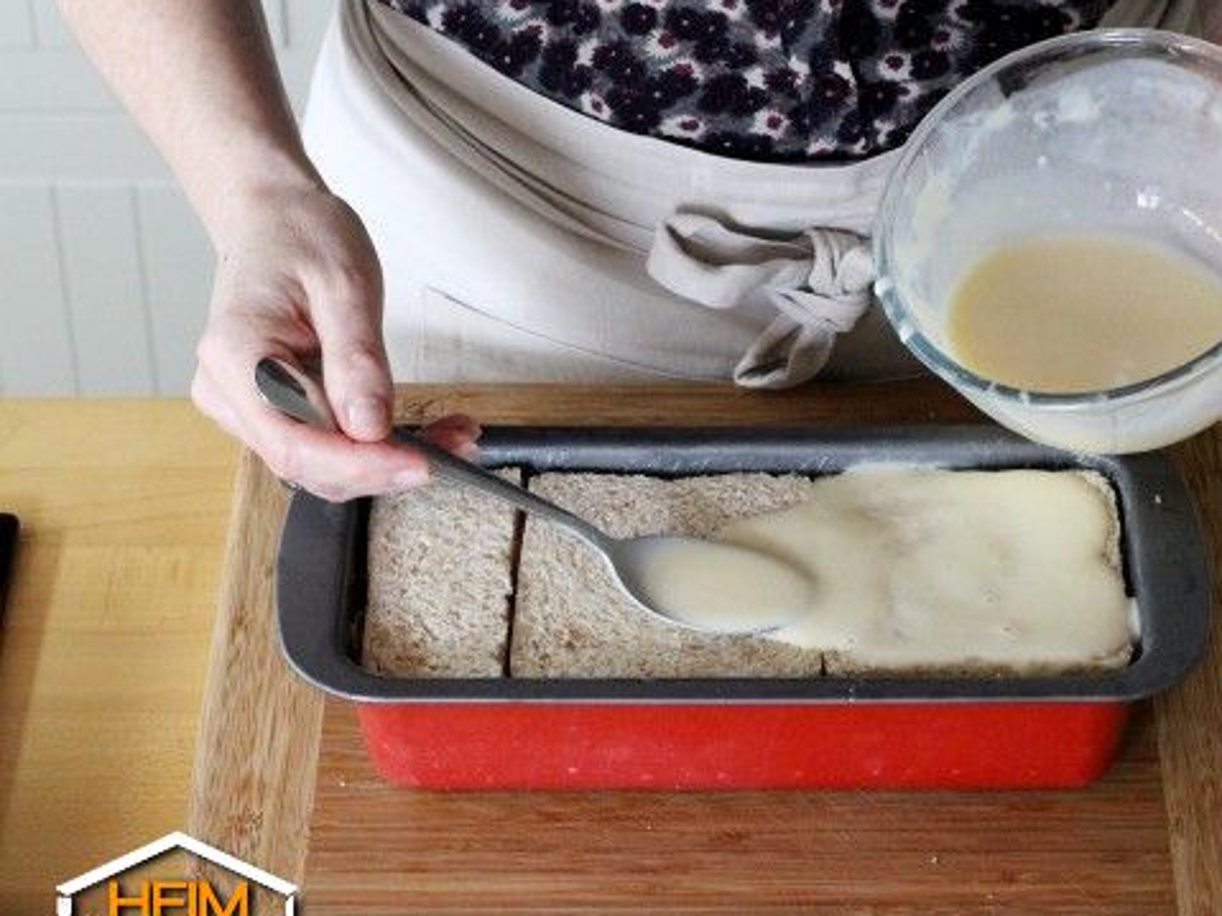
Prompt: What distance is point (x=738, y=748) from the camera at?
Response: 113.7 cm

Prompt: What distance is point (x=205, y=465) from the camera at?
Response: 128.8 cm

Prompt: What distance is the red silicone baking pan @ (x=751, y=710) from the camera at?
Response: 111.7 cm

Prompt: What distance is the glass mixing bowl @ (x=1108, y=182) from the camera at?
Response: 117.5 cm

Prompt: What distance is point (x=537, y=833) from the camera at?
Response: 114.4 cm

Prompt: What distance is point (x=730, y=805) from the camera at?
Response: 115.2 cm

